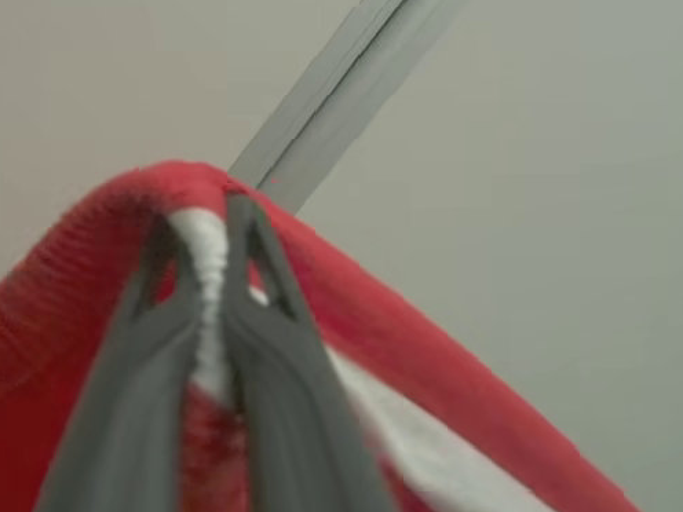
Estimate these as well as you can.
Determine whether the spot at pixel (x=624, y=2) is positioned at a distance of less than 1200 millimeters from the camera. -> Yes.
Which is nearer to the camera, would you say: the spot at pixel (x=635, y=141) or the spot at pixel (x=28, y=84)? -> spot at pixel (x=28, y=84)
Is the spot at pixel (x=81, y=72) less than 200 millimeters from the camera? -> No.
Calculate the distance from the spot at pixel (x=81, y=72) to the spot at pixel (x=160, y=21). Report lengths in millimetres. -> 61
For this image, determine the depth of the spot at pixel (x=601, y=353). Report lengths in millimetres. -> 736
